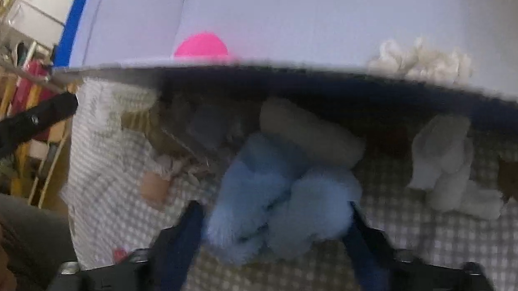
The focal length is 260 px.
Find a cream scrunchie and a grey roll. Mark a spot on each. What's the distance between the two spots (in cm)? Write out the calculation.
Cream scrunchie: pixel (423, 60), depth ≈ 12.4 cm
Grey roll: pixel (311, 132), depth ≈ 13.2 cm
Gap across the image ≈ 7.9 cm
Depth gap = 13.2 - 12.4 = 0.8 cm
Total distance = √(gap across the image² + depth gap²) = √(7.9² + 0.8²) = 7.9 cm
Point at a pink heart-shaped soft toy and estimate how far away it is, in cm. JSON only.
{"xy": [201, 47], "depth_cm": 17.1}
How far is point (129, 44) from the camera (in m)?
0.190
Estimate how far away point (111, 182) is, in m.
0.218
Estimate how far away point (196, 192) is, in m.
0.177
